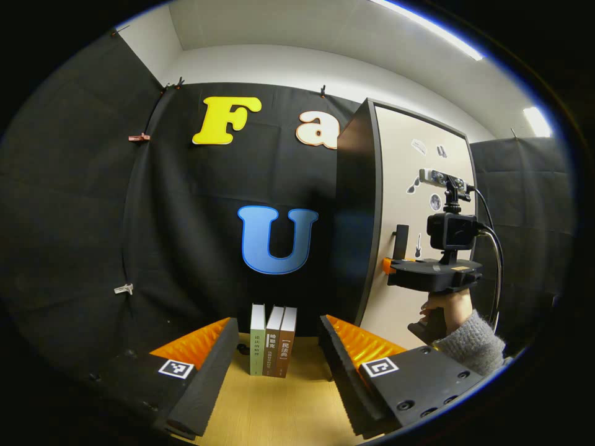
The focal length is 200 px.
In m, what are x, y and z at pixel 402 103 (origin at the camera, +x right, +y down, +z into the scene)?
(0.700, -0.857, 0.919)

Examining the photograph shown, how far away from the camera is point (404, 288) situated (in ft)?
1.373

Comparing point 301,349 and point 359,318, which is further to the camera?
point 301,349

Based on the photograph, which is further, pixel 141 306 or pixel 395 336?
pixel 141 306

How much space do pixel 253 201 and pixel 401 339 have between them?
764 millimetres

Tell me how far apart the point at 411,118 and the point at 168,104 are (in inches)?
39.57

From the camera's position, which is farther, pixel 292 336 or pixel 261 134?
pixel 261 134

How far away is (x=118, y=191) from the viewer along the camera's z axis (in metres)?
0.513

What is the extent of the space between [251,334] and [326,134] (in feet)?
3.077

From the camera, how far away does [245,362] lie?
50.8 cm

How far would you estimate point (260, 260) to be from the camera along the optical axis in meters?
0.775

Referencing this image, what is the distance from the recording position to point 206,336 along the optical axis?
0.105 meters

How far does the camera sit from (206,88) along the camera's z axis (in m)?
0.671

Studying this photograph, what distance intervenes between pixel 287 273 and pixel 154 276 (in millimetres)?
579

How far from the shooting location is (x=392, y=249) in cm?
41.0

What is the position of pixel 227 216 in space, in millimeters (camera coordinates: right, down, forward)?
(-274, -29, 738)

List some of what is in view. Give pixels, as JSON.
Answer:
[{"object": "wooden desk", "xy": [277, 415]}]

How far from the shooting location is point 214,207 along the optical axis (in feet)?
2.368
